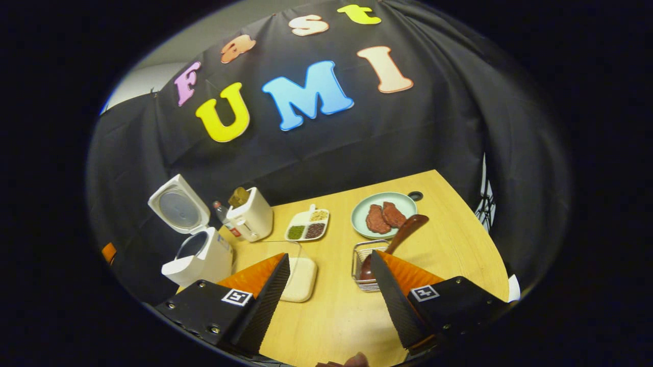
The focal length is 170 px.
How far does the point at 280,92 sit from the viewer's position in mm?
582

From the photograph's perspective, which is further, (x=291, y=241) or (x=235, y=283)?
(x=291, y=241)

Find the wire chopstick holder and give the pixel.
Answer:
(365,255)

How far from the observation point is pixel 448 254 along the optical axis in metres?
0.26

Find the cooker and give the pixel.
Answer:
[196,255]

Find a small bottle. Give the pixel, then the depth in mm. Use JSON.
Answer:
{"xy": [222, 211], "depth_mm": 521}

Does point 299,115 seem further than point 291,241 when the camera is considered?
Yes

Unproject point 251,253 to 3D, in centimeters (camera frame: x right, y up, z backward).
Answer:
(-28.0, -27.3, -49.9)

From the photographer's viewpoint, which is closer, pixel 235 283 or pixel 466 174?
pixel 235 283

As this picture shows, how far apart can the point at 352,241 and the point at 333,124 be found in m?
0.51

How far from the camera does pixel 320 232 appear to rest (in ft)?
1.59

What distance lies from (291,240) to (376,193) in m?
0.33

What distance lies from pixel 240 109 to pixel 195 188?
2.110 ft

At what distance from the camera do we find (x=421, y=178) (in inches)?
21.21

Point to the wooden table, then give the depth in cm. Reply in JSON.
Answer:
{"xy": [459, 244], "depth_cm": 26.2}

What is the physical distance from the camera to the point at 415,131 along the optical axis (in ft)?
1.93

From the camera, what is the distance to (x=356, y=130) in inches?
25.22

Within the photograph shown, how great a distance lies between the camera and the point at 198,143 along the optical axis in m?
0.67

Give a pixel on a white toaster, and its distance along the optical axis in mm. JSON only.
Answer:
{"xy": [250, 216], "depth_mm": 508}

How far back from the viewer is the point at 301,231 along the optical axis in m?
0.52

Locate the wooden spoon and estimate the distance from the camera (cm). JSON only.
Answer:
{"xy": [403, 234], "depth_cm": 19.0}

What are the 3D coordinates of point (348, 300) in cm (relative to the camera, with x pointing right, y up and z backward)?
(4.0, -26.9, -26.3)

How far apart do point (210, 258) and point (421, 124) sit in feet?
3.07
